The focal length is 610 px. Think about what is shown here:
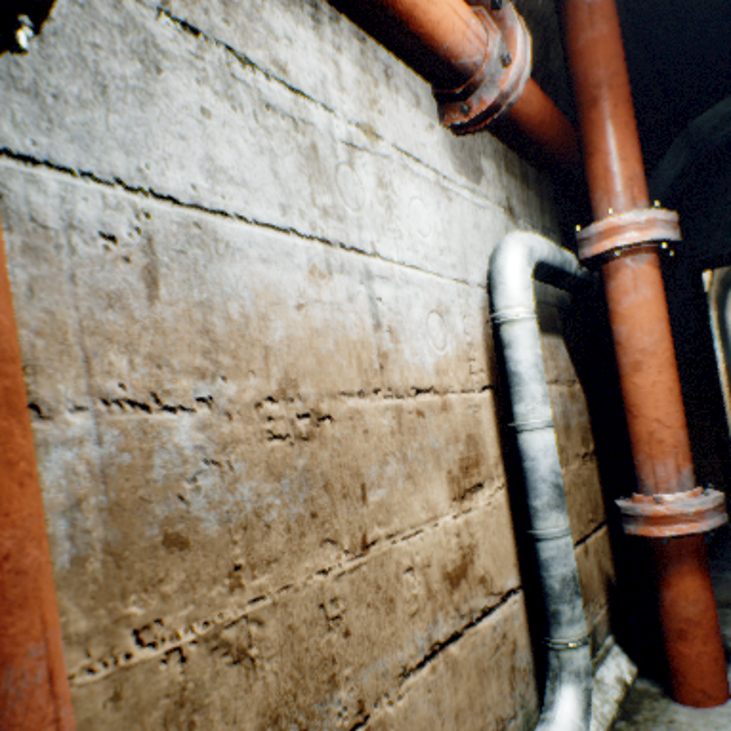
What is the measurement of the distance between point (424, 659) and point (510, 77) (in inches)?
63.6

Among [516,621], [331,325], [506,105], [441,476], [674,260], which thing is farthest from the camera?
[674,260]

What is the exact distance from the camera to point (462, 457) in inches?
66.7

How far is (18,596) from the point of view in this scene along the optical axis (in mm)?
546

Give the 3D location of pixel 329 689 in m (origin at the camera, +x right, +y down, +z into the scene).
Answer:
(-0.07, 0.61, 1.10)

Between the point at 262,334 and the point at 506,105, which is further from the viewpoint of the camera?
the point at 506,105

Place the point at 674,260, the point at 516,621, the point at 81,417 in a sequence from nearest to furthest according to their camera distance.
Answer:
the point at 81,417
the point at 516,621
the point at 674,260

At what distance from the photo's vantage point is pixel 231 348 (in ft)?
3.57

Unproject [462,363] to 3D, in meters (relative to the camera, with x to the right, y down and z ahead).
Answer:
(0.29, 0.00, 1.80)

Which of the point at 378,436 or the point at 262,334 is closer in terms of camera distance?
the point at 262,334

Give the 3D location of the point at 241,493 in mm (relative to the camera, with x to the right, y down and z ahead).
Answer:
(-207, 220, 1034)

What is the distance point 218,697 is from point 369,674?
39cm

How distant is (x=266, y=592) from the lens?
3.37 feet

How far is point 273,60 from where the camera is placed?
4.45 feet

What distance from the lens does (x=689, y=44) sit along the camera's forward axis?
3457mm

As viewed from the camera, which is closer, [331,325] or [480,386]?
[331,325]

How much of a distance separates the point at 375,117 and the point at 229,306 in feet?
2.67

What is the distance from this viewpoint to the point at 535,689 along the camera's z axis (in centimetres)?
179

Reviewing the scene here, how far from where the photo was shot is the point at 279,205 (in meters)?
1.27

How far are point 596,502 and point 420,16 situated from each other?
2012mm

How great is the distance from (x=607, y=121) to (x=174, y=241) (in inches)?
74.5

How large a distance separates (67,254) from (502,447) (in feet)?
4.62

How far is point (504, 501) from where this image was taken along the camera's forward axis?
1.86 metres
